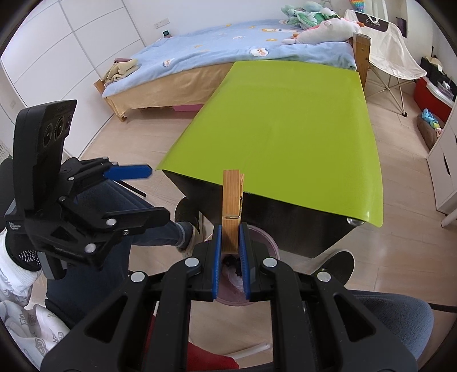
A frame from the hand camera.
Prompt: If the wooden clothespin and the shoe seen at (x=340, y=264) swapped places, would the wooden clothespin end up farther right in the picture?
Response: yes

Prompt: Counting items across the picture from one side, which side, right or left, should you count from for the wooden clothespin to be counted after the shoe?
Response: right

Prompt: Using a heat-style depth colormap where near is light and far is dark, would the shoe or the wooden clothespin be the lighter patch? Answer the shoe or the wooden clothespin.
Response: the wooden clothespin

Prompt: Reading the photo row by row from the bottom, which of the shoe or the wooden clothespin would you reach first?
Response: the shoe

